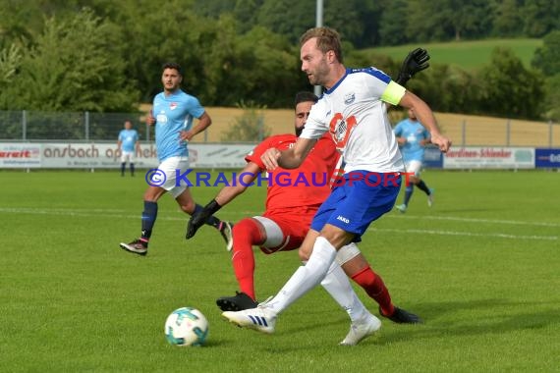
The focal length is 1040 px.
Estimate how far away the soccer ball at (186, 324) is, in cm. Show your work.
Edge pixels: (164, 326), (208, 326)
Physical span ~ 28.5 cm
Apparent span = 208 - 164 = 44 px
Distance from the camera = focal length * physical span / apparent span = 1040 * 28.5 / 44 = 673.6 cm
